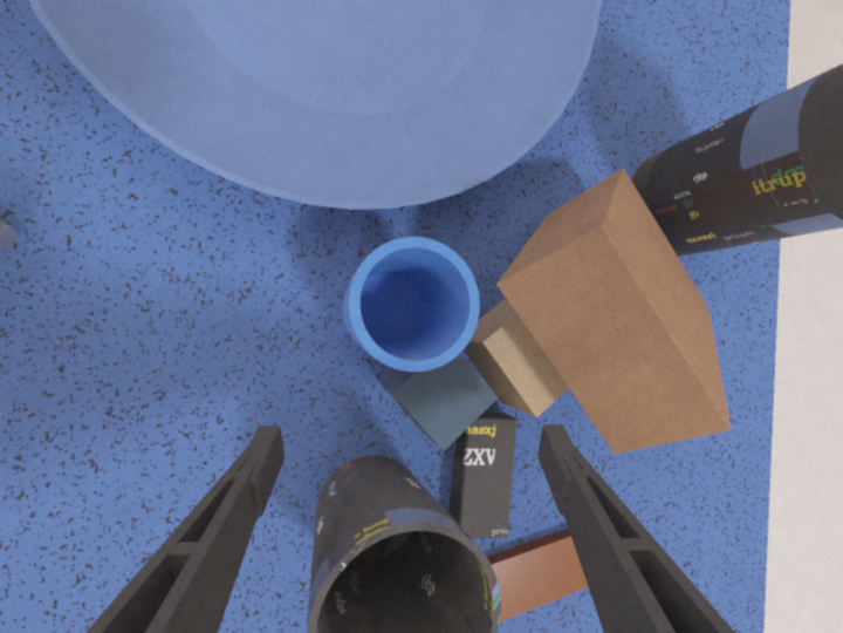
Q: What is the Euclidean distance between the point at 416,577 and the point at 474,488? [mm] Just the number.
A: 46
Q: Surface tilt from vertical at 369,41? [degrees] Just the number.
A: 90
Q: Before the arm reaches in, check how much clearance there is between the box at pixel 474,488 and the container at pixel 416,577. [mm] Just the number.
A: 14
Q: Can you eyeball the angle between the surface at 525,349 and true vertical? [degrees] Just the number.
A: 90
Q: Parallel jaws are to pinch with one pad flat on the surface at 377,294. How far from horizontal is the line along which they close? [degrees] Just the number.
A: 90
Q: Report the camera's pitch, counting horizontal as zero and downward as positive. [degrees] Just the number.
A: 75
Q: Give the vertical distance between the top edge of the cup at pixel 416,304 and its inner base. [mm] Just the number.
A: 59
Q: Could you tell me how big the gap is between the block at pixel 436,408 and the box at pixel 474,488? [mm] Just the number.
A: 4
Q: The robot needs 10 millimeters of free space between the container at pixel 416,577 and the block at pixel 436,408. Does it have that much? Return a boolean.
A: true
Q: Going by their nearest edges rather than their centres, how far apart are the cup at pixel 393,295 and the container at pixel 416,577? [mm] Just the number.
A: 45
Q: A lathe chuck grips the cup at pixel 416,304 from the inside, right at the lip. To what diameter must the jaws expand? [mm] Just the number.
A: 41
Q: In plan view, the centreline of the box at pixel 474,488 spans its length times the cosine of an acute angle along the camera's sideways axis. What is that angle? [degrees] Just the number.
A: 85
